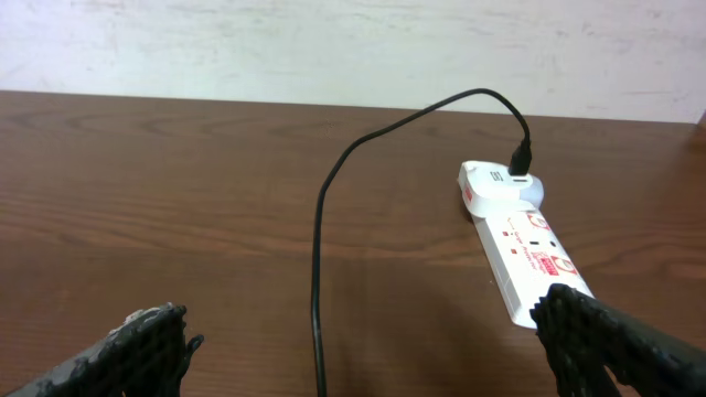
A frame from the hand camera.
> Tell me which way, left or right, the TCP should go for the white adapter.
Right!
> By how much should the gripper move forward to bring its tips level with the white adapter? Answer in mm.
I'd say 168 mm.
